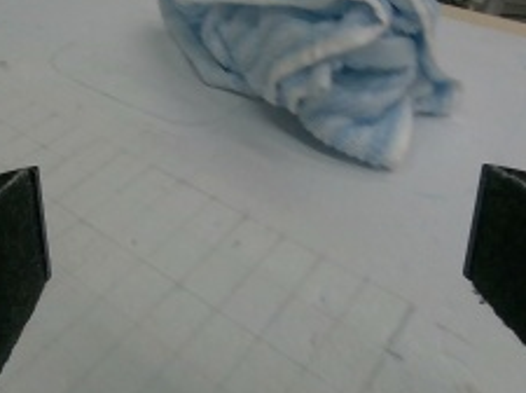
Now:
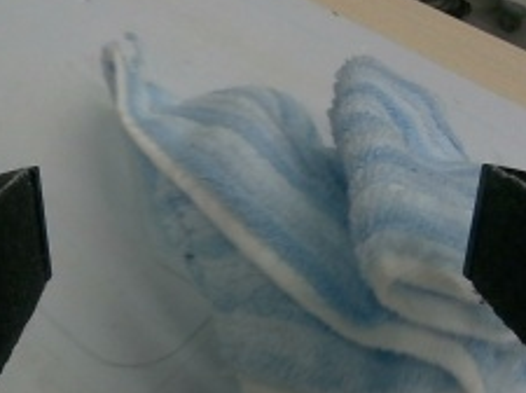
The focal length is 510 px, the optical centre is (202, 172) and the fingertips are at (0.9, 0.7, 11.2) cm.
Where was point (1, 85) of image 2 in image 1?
[85, 24]
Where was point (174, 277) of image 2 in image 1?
[216, 89]
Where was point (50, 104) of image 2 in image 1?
[120, 29]
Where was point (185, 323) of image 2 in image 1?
[227, 106]
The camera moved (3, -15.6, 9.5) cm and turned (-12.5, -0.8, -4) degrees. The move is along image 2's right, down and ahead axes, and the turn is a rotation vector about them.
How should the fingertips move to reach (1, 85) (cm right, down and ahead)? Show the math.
In image 1: (85, 24)
Lens distortion: small
With the camera's turn undone = (85, 24) rotated by (12.5, 0.8, 4) degrees = (97, -115)
Disparity in y = -115 - 85 = -200 px
Pixels from centre = -115 - 172 = -287 px
Depth = (focal length × move down - pixels from centre × move ahead) / disparity = (510 × (-15.6) - (-287) × 9.5) / (-200) = (-7956 - (-2726.5)) / (-200) = -5229.5 / (-200) = 26.1 cm
Right of the camera = (x - centre x) × depth / focal length = (1 - 202) × 26.1 / 510 = -10.3 cm
Down from the camera = (y - centre y) × depth / focal length = (85 - 172) × 26.1 / 510 = -4.5 cm
From the fingertips = (right, down, depth) - fingertips = (-10.3, -4.5, 26.1) - (0.9, 0.7, 11.2) = (-11.2, -5.2, 14.9) cm
Between the fingers? no
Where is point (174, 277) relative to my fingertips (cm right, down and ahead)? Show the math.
In image 1: (216, 89)
Lens distortion: small
With the camera's turn undone = (216, 89) rotated by (12.5, 0.8, 4) degrees = (234, -30)
Disparity in y = -30 - 277 = -307 px
Pixels from centre = -30 - 172 = -202 px
Depth = (focal length × move down - pixels from centre × move ahead) / disparity = (510 × (-15.6) - (-202) × 9.5) / (-307) = (-7956 - (-1919)) / (-307) = -6037 / (-307) = 19.7 cm
Right of the camera = (x - centre x) × depth / focal length = (174 - 202) × 19.7 / 510 = -1.1 cm
Down from the camera = (y - centre y) × depth / focal length = (277 - 172) × 19.7 / 510 = 4.1 cm
From the fingertips = (right, down, depth) - fingertips = (-1.1, 4.1, 19.7) - (0.9, 0.7, 11.2) = (-2.0, 3.4, 8.5) cm
Between the fingers? no
